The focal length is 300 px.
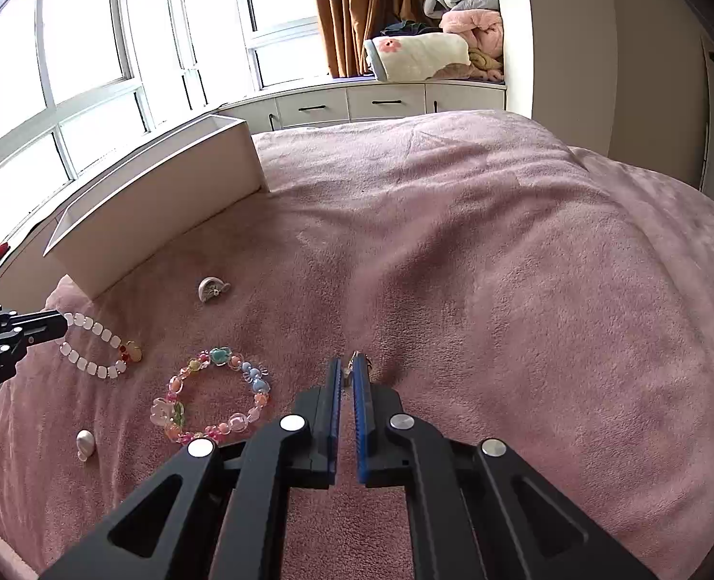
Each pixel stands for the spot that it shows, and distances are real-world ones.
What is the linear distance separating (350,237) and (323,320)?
0.085 m

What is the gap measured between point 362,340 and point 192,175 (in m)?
0.270

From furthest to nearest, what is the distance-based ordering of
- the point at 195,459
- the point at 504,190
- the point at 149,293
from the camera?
the point at 149,293 → the point at 504,190 → the point at 195,459

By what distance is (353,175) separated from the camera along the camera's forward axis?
1.067ft

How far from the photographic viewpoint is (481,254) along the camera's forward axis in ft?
0.662

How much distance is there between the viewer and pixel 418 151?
320 millimetres

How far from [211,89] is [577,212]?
249.9 cm

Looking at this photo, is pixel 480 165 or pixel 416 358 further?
pixel 480 165

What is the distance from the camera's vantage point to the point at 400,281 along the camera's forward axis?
0.205 m

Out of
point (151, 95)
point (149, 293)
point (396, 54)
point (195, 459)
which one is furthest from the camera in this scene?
point (151, 95)

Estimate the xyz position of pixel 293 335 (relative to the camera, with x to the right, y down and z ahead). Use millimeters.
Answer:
(-44, 31, 197)

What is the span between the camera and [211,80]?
164.3 centimetres

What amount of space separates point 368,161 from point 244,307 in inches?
9.15

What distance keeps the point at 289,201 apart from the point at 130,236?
0.200 meters

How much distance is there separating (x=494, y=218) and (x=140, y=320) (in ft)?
1.063

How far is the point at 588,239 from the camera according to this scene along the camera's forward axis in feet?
0.534

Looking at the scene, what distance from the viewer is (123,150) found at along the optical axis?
103.1cm

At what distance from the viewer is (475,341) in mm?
169

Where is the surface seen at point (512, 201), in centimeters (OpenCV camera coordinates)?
(12.6, -7.1, 20.7)

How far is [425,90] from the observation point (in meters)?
1.064

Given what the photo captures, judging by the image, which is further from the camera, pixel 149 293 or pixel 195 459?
pixel 149 293

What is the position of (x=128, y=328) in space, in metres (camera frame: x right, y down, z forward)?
(-0.219, 0.038, 0.219)
